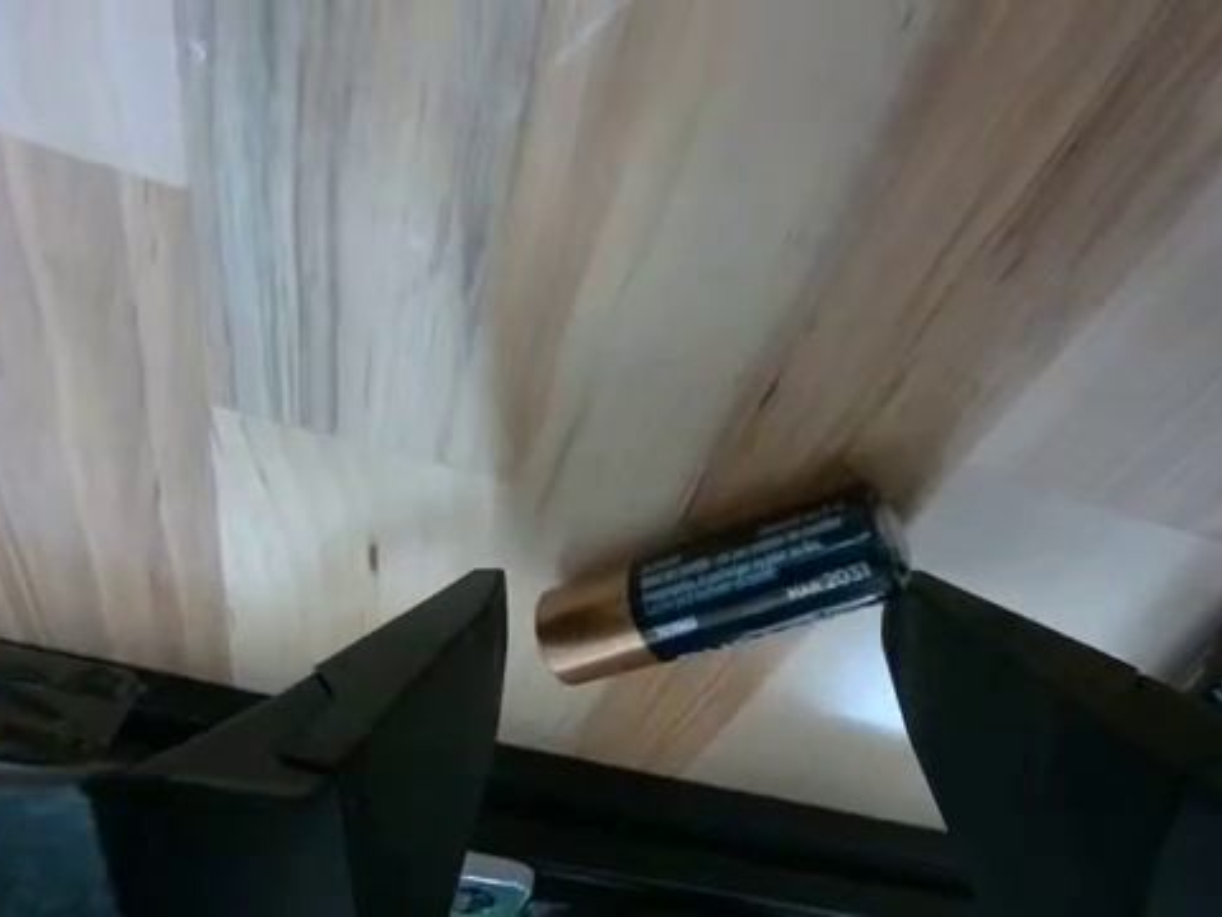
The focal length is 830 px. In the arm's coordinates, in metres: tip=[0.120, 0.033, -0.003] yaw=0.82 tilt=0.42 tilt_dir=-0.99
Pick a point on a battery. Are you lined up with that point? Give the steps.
Battery: pixel (721, 587)
Where the gripper would land: (700, 611)
Gap right in the picture ≈ 0.002 m
Gap up in the picture ≈ 0.008 m
Picture right, in the arm's axes = (cos(yaw), sin(yaw)) = (cos(0.82), sin(0.82)) = (0.682, 0.731)
Picture up, in the arm's axes = (-sin(yaw), cos(yaw)) = (-0.731, 0.682)
Move = gap right × picture right + gap up × picture up = 0.002 × (0.682, 0.731) + 0.008 × (-0.731, 0.682) = (-0.004, 0.007) m
New position = tip + move = (0.120, 0.033) + (-0.004, 0.007) = (0.116, 0.040) m
Distance to move = √((-0.004)² + 0.007²) = 0.008 m
Lined up (within 0.02 m)? 0.008 < 0.02, so yes
